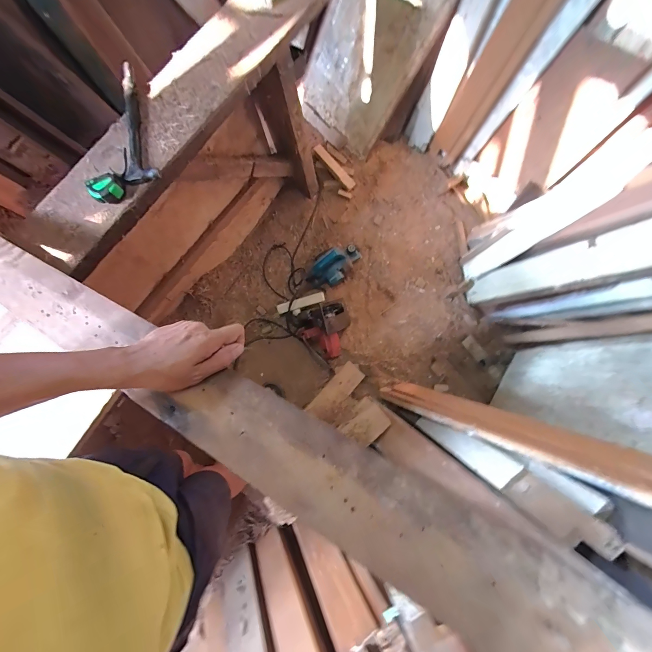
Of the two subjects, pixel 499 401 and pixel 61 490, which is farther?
pixel 499 401

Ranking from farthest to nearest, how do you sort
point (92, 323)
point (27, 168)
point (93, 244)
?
point (27, 168), point (93, 244), point (92, 323)

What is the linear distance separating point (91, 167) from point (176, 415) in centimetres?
76.1

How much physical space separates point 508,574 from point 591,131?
4.967 feet

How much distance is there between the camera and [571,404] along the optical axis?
95.5cm

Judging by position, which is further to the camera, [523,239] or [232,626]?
[523,239]

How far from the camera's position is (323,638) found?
2.473ft

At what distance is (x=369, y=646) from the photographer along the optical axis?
2.341 feet

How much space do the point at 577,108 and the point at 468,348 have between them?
0.955 meters

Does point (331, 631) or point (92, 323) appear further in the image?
point (331, 631)

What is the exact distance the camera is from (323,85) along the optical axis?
1.382 m

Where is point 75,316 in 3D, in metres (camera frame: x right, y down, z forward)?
(-0.381, -0.015, 0.478)

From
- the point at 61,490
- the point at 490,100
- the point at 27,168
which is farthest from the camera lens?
the point at 490,100

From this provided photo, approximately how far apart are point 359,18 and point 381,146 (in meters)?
0.498

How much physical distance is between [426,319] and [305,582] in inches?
41.12

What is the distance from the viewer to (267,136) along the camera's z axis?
3.980ft

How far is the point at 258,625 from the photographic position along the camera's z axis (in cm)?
86.1

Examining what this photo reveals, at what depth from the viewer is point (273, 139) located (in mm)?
1235

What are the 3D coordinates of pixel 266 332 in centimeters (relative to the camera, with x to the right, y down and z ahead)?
(-26.1, 2.7, 138.9)

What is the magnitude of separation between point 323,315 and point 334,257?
283mm

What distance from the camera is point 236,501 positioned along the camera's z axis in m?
1.175

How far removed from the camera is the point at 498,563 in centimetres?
27.5

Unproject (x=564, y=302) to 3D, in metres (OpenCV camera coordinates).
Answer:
(0.805, -0.078, 1.067)
